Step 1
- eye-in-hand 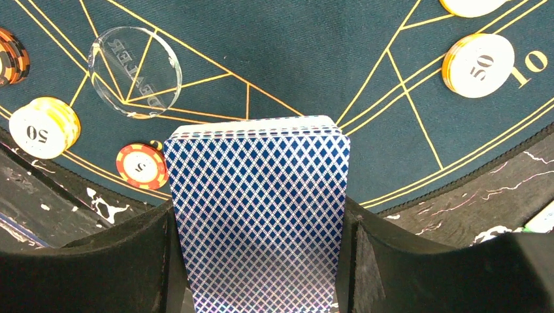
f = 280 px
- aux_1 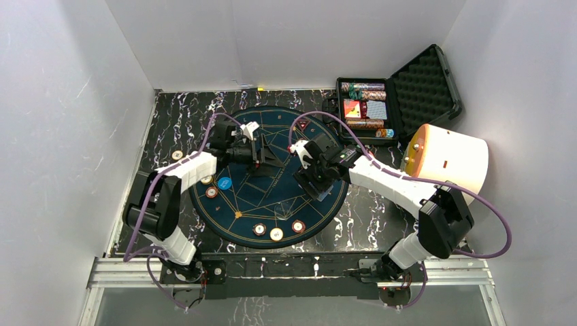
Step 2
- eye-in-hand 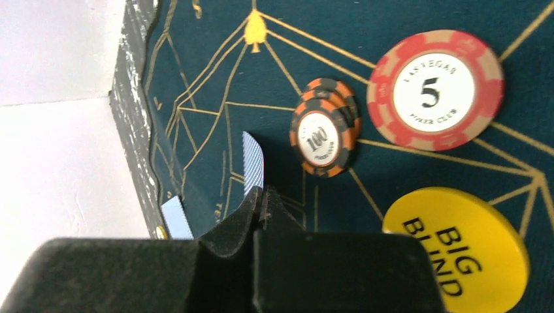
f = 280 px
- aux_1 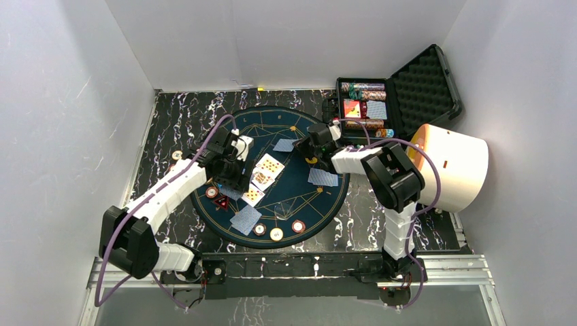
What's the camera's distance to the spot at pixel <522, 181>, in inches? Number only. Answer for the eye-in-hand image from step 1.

9.4

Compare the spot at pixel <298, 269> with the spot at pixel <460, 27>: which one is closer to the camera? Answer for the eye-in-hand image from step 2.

spot at pixel <298, 269>

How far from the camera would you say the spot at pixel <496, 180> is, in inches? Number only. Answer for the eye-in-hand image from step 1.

9.4

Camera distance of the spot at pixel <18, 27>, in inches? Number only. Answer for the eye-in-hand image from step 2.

16.2

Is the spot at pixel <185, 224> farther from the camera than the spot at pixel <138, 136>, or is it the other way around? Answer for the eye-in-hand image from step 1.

spot at pixel <138, 136>

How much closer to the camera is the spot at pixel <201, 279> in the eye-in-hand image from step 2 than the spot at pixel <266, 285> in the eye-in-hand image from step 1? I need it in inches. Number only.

3.2

